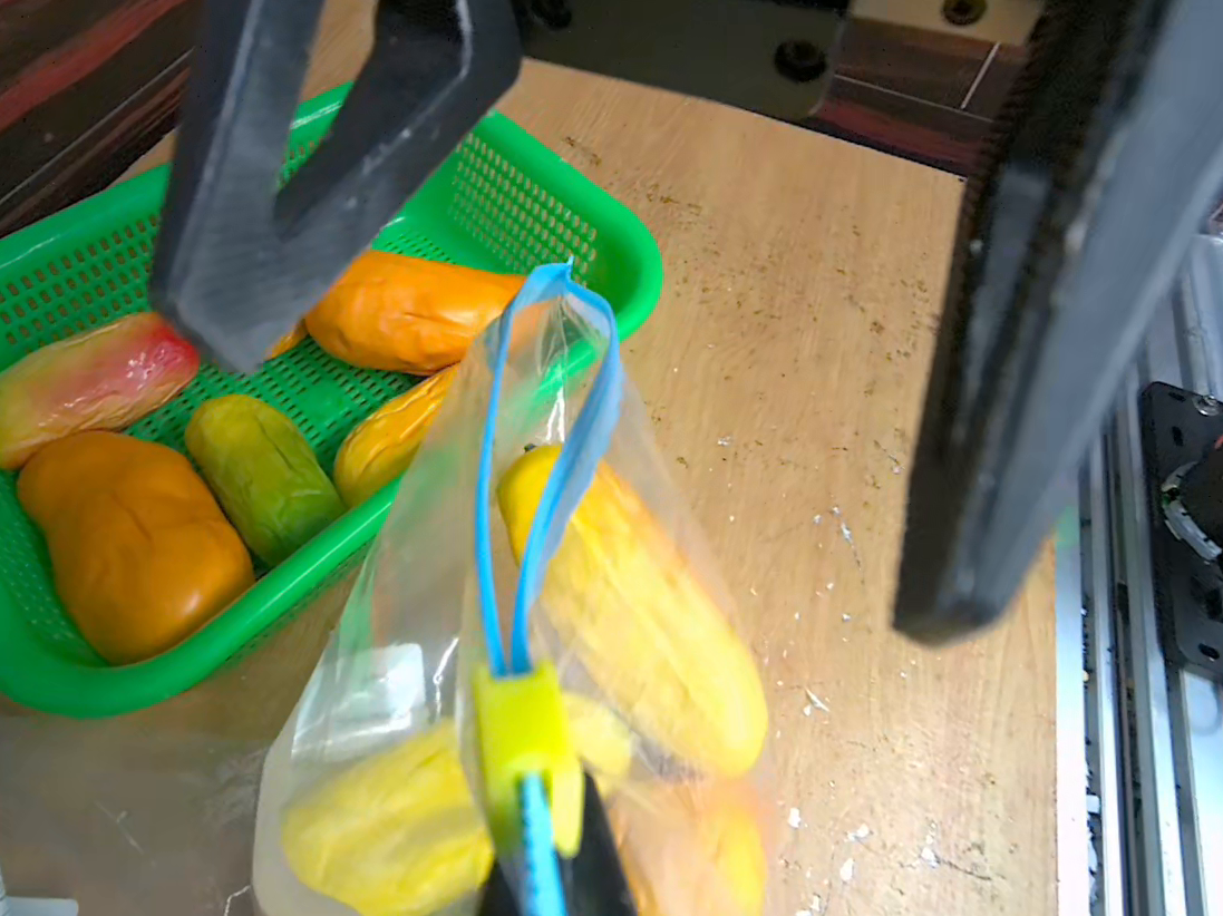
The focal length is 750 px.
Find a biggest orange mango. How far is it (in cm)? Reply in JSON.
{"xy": [405, 313], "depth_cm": 42.1}
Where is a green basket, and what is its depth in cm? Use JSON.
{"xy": [502, 212], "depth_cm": 51.1}
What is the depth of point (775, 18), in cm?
10.0
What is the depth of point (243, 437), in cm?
37.8
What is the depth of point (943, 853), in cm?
35.6
